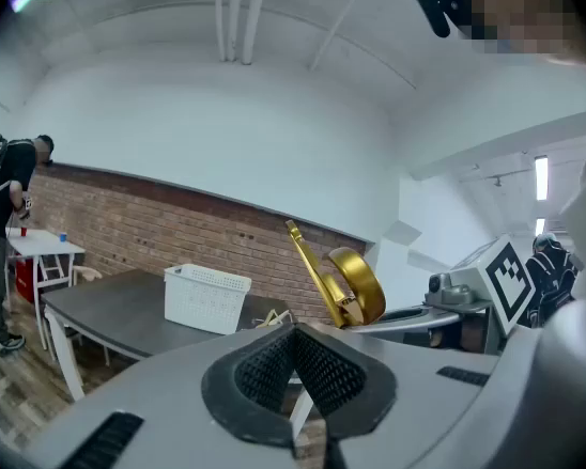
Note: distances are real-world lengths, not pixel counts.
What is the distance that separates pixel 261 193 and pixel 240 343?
1.125 metres

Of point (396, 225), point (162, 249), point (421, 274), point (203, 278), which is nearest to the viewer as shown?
point (203, 278)

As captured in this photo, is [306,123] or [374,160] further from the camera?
[374,160]

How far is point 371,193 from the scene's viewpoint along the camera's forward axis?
1411mm

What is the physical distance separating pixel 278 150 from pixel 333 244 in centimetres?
91.2

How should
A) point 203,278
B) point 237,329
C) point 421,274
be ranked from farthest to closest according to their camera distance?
point 421,274 → point 203,278 → point 237,329

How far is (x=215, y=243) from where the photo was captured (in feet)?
3.715

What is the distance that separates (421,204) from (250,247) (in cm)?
164.3

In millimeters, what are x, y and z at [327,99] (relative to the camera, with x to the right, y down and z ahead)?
(349, -1384, 1367)

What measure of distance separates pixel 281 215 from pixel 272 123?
0.771 m

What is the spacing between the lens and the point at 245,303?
0.974 m

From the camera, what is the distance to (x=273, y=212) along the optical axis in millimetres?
1189

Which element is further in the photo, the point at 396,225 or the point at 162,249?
the point at 396,225

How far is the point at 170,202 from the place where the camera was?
1.046 metres

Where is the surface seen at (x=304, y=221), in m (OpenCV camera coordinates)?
(0.094, -0.109, 1.344)

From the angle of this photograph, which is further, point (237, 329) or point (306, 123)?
point (306, 123)

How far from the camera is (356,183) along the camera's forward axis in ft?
4.490

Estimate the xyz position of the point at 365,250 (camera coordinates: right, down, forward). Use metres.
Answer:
(0.717, 0.155, 1.510)

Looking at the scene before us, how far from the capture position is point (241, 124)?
1.103 m

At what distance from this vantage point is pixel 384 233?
1.327m

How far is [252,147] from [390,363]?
1328mm

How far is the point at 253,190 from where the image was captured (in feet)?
3.631

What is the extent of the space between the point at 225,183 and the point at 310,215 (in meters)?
0.663
